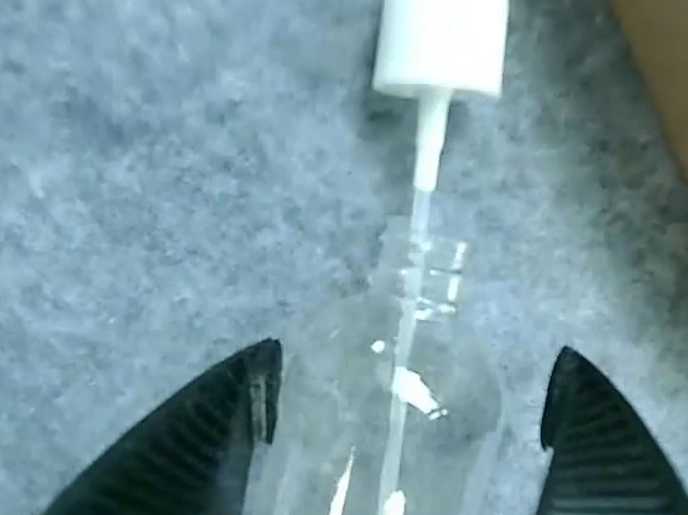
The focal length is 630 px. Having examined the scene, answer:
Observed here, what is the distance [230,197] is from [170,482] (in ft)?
0.193

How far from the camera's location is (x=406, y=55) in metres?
0.107

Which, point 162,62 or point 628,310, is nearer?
point 162,62

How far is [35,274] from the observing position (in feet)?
0.427

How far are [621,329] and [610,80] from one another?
0.054 metres

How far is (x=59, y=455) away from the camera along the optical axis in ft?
0.459

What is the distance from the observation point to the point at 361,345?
0.131 meters

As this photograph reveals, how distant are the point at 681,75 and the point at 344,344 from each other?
80mm

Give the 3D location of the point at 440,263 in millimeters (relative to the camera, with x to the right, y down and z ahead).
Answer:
(21, 1, 136)

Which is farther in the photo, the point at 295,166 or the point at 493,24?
the point at 295,166

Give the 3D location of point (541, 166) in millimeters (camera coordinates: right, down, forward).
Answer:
(41, -19, 133)

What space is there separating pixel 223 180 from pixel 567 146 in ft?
0.235

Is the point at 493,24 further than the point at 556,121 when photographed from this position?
No

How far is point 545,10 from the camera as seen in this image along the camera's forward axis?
0.125 meters

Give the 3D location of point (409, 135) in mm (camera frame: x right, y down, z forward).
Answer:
(13, -25, 129)

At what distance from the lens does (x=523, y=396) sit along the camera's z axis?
146 mm

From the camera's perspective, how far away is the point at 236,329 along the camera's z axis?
13.7 centimetres

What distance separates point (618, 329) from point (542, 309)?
0.018 metres

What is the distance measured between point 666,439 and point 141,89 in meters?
0.140

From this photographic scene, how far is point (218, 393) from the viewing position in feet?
0.348

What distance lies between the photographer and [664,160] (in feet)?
0.440
